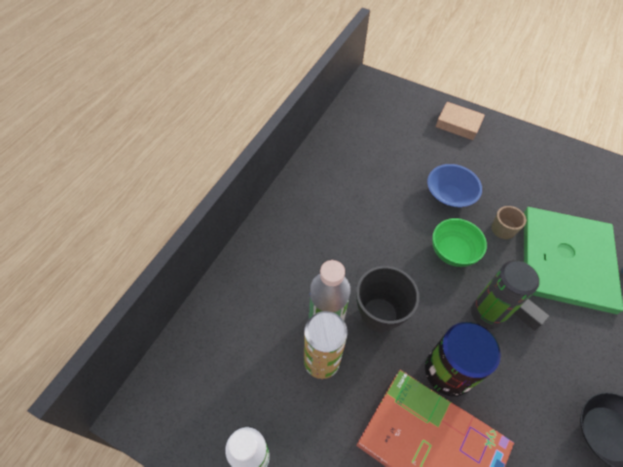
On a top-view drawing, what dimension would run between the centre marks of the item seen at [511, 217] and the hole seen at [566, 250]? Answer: 0.10m
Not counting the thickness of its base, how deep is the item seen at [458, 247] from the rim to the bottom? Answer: 0.03m
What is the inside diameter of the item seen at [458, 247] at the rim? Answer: 0.08m
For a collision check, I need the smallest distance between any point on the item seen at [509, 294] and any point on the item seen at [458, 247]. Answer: 0.05m
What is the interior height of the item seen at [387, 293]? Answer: 0.08m
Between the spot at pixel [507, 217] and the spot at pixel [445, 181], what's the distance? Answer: 0.13m
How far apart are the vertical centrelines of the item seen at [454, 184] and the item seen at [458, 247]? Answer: 0.12m
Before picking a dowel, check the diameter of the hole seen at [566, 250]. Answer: 0.03m
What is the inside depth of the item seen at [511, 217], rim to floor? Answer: 0.03m
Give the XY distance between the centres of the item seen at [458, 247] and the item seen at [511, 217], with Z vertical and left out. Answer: 0.11m
